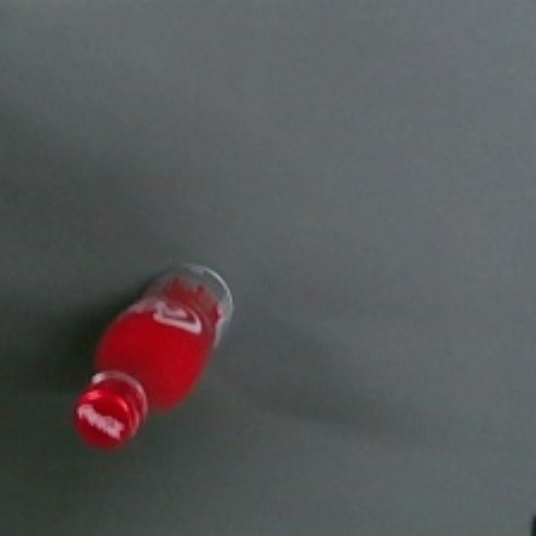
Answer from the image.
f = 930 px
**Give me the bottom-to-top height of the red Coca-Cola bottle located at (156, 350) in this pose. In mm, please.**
183

